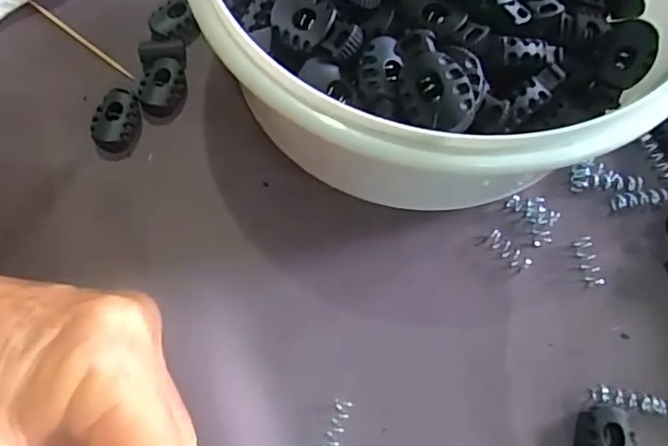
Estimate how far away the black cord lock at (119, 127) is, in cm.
22.7
